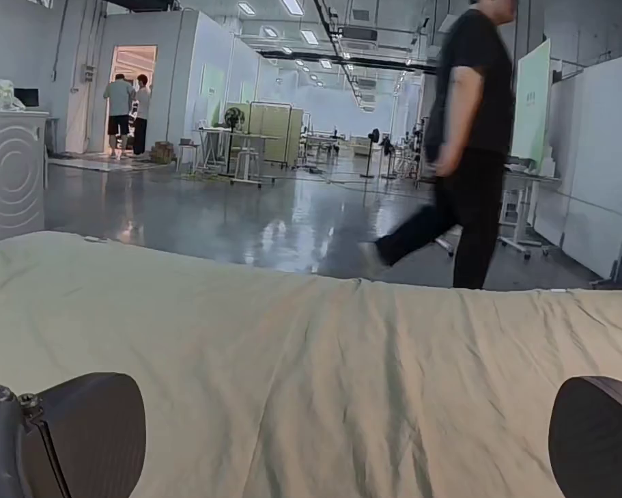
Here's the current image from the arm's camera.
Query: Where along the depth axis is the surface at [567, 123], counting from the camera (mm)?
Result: It's about 3119 mm away.
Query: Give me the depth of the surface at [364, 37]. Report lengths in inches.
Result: Somewhere near 262.9 in.
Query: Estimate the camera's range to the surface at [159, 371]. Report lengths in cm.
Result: 55.1 cm.
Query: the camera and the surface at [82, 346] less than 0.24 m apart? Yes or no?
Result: no
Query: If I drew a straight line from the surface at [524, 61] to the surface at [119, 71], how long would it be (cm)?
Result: I get 701.3 cm.
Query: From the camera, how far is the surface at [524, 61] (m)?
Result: I'd estimate 3.683 m.
